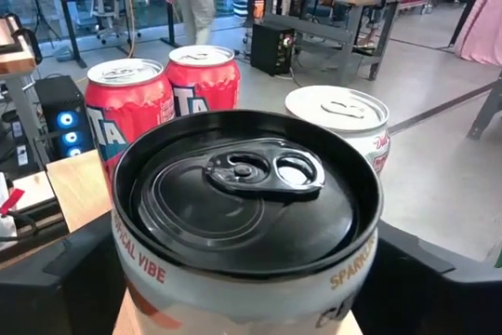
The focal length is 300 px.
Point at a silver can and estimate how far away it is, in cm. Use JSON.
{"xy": [340, 108], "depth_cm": 16.3}
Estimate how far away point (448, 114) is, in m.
2.524
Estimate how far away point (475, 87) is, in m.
2.965
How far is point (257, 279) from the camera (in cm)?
5.6
